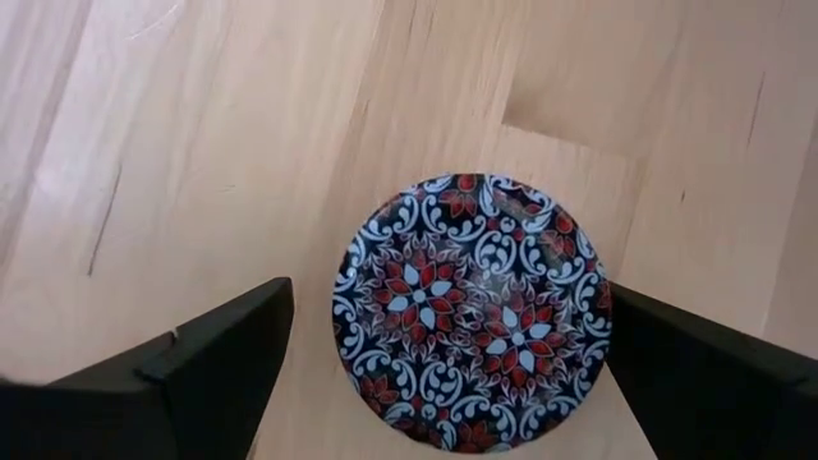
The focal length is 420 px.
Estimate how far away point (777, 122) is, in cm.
12.9
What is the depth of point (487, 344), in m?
0.089
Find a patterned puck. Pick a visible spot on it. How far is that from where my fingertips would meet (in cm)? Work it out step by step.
Where the fingertips would meet: at (448, 299), depth ~ 10.9 cm
Patterned puck: at (473, 294), depth ~ 8.9 cm
Forward = object depth - fingertip depth = 8.9 - 10.9 = -2.0 cm
Right of the fingertips ~ 0.4 cm
Down from the fingertips ~ -0.4 cm
Total distance = sqrt(forward**2 + right**2 + down**2) = sqrt((-2.0)**2 + 0.4**2 + (-0.4)**2) = 2.1 cm
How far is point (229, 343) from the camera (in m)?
0.075
